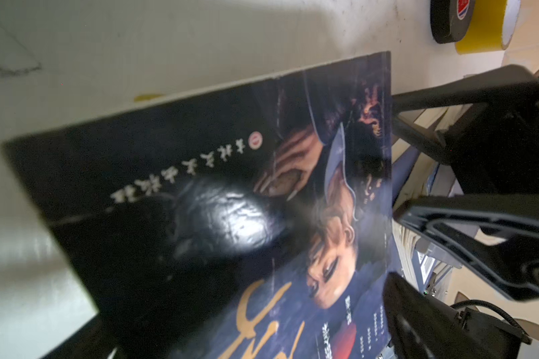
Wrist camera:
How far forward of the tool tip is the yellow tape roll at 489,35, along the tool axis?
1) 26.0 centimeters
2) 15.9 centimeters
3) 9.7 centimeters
1) 26.0 centimeters

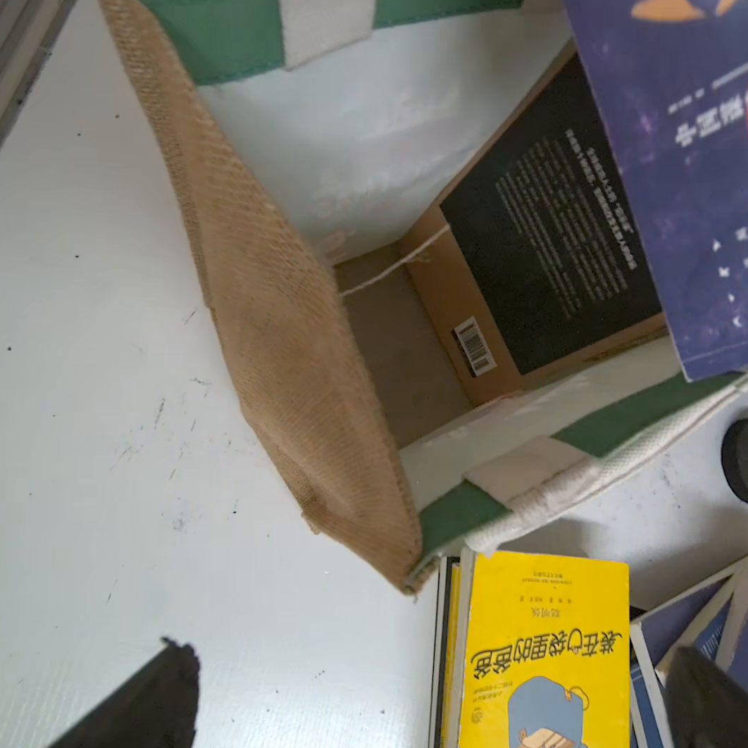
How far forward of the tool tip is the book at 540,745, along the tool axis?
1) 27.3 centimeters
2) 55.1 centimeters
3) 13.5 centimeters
3) 13.5 centimeters

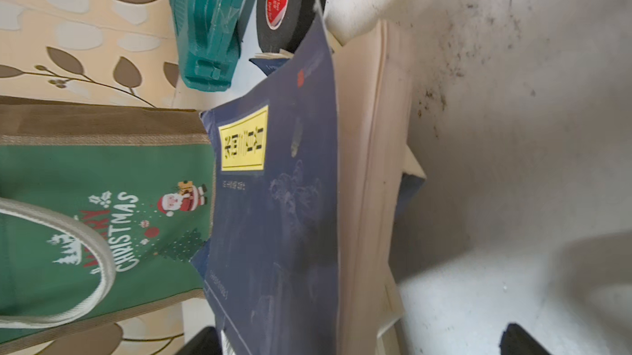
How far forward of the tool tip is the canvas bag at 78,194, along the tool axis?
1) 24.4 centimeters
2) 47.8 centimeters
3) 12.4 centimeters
1) 24.4 centimeters

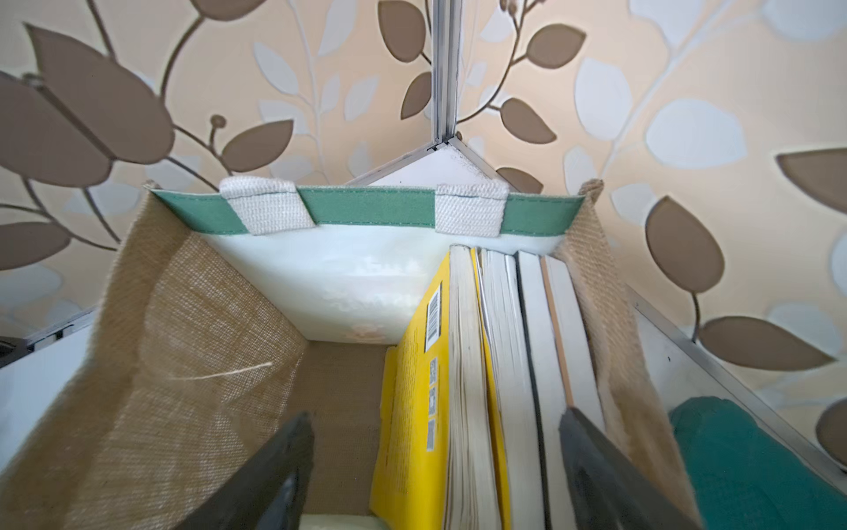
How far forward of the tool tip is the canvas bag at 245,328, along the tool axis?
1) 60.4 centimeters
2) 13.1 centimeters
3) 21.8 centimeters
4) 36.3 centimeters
2) 13.1 centimeters

